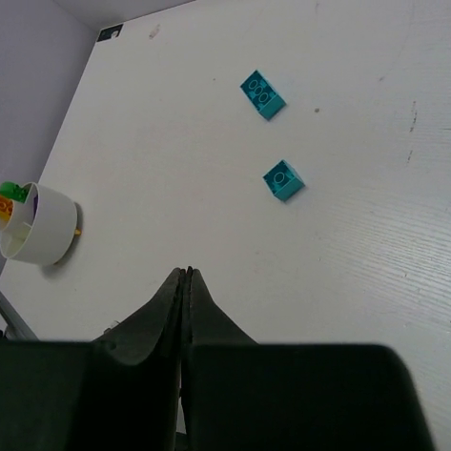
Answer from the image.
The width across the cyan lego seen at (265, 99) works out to 30 millimeters.
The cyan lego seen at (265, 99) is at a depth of 468 millimeters.
